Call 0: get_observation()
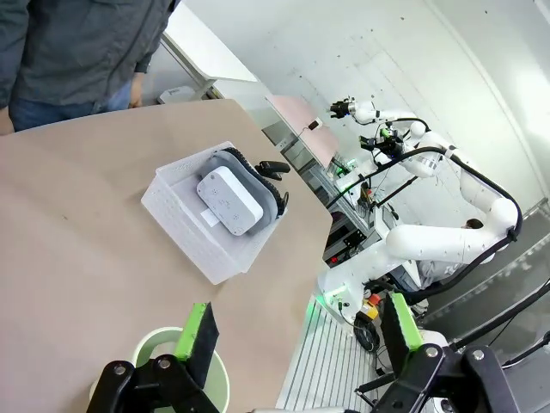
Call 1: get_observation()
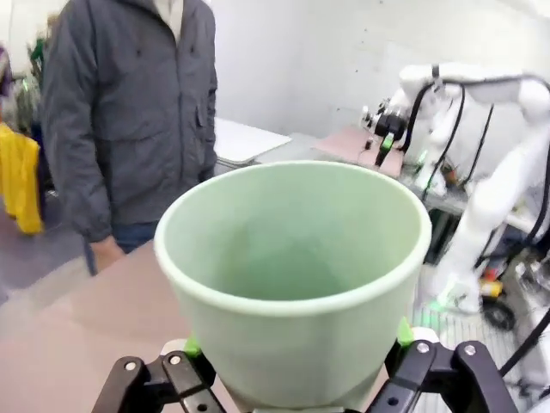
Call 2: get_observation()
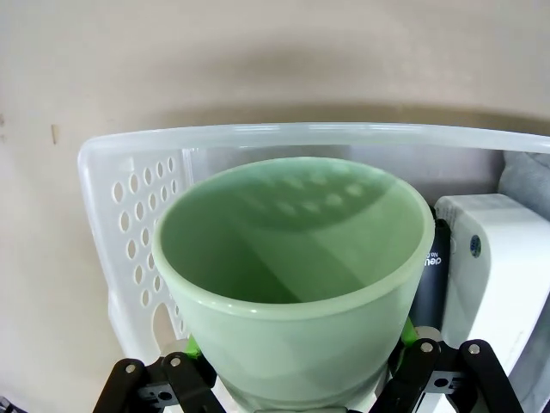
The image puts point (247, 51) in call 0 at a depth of 3.1 metres.
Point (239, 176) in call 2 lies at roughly 0.1 metres from the camera.
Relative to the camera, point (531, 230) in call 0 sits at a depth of 2.9 metres.
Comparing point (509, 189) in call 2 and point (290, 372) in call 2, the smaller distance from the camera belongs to point (290, 372) in call 2.
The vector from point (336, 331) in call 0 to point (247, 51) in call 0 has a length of 3.1 metres.
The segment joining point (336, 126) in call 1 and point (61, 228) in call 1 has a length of 2.8 metres.
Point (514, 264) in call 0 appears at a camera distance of 2.8 metres.
